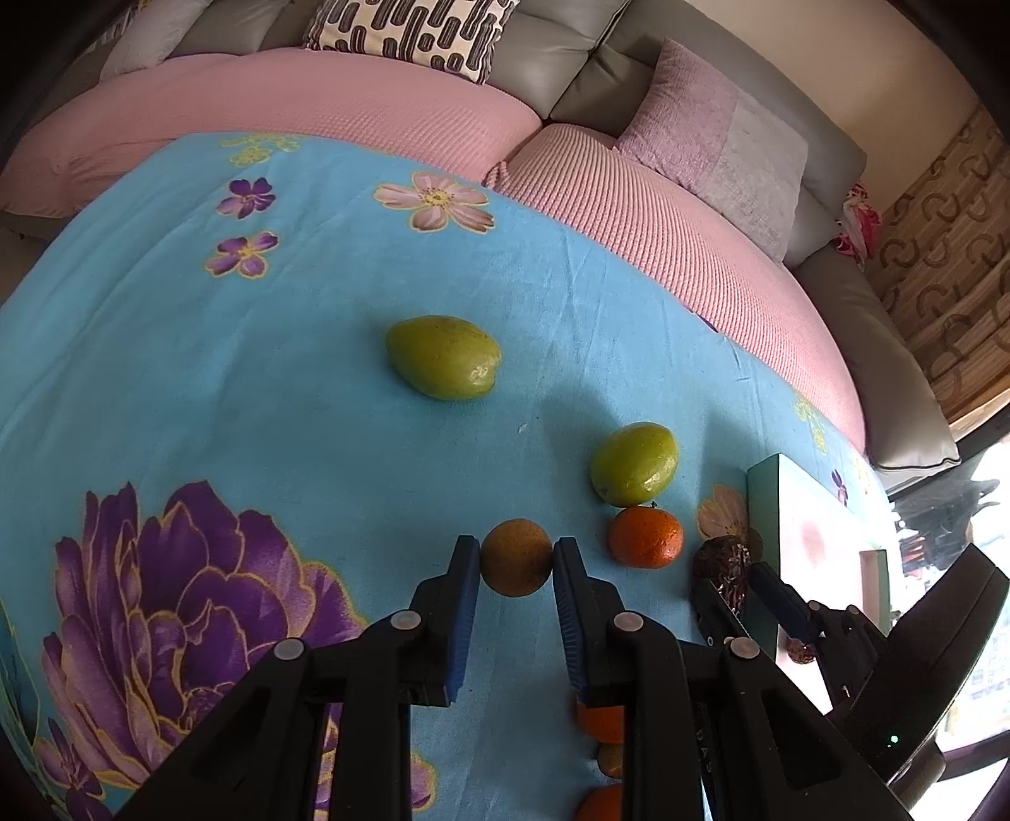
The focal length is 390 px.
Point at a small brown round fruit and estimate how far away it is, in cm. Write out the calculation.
Position in the image: (517, 551)
Edges: (516, 519), (516, 597)
Size in the image = 597 - 519 = 78 px
Actual size ≈ 2.5 cm
Distance = focal length · actual size / size in the image = 390 · 2.5 / 78 = 12.5 cm
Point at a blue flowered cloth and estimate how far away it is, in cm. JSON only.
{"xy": [222, 474], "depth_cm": 11.8}
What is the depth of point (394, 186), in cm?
22.3
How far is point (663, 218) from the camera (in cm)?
39.7
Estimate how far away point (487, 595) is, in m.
0.144
